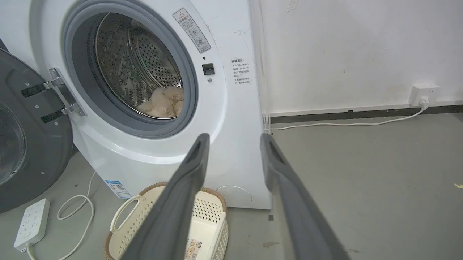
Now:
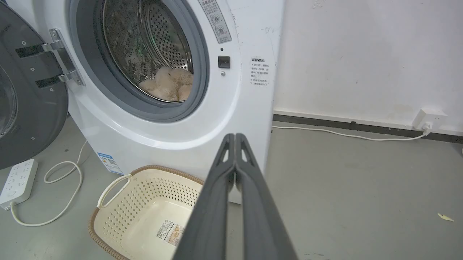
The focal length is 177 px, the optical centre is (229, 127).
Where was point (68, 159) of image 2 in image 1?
[79, 193]
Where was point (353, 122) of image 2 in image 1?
[350, 111]
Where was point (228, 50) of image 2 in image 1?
[209, 57]
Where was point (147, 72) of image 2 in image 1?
[144, 96]
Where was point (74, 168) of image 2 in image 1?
[85, 201]
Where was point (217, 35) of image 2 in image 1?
[198, 46]
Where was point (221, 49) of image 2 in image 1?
[203, 58]
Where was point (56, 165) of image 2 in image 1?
[68, 201]
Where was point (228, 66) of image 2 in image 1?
[212, 72]
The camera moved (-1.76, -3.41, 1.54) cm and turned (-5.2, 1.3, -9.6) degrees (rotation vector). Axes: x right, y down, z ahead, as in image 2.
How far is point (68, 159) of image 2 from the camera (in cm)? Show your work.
In image 1: (79, 193)
Lens distortion: too large to triangulate
Depth ~ 81.8 cm
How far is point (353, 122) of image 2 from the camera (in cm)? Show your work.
In image 1: (350, 111)
Lens distortion: small
With the camera's turn undone = (350, 111) rotated by (5.2, -1.3, 9.6) degrees = (347, 115)
Shift in y = 115 - 122 = -7 px, too small to triangulate
Depth ~ 84.9 cm
